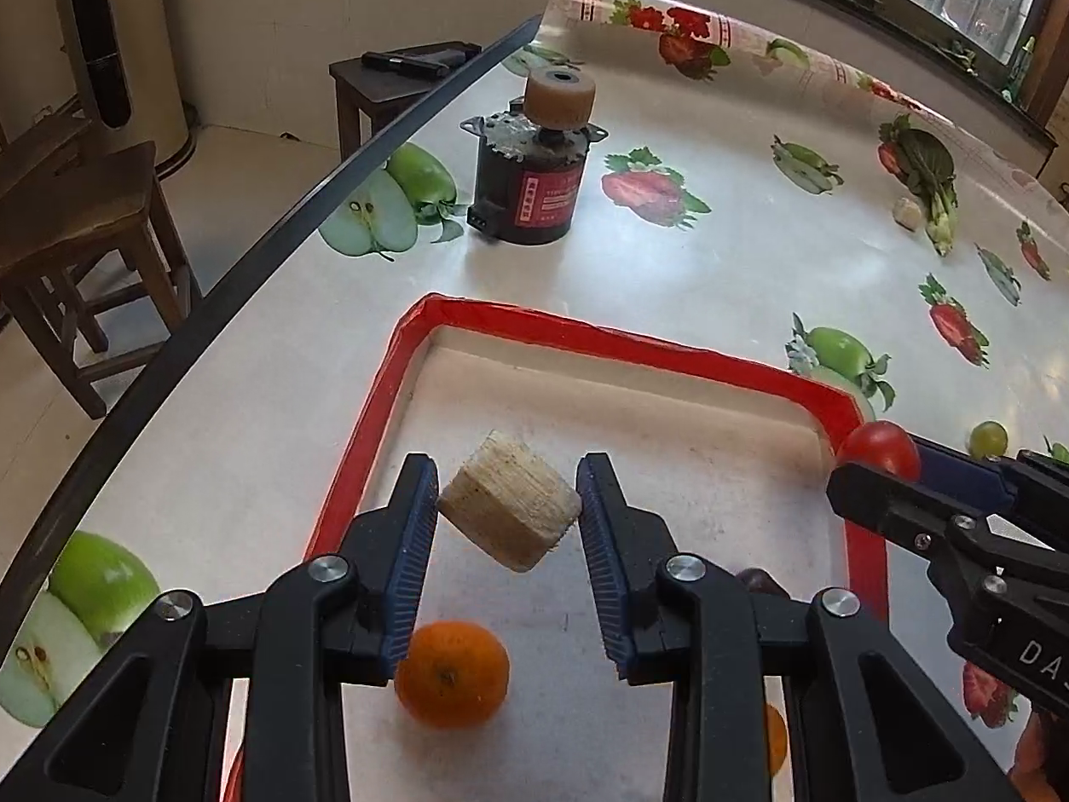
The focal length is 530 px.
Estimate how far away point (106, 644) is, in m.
0.119
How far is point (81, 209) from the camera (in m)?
0.679
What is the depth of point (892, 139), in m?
0.432
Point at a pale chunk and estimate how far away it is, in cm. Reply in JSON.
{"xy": [505, 499], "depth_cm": 10.5}
